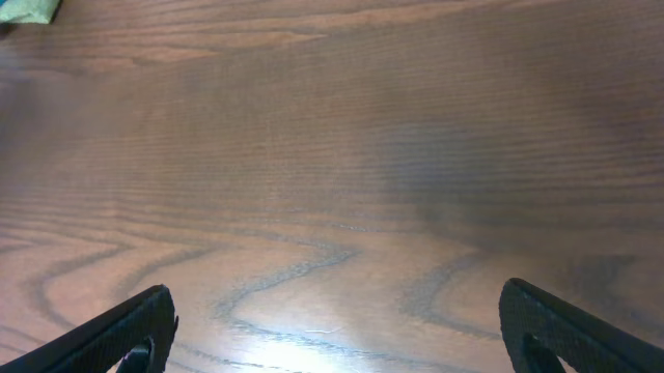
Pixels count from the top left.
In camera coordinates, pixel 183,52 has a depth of 32.4 cm.
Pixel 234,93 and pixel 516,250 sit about 24.7 cm from each other.
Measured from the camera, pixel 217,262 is 25.6 cm away.
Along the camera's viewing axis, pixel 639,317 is 18.0 cm out.
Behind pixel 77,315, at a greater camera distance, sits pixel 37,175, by 5.7 cm.
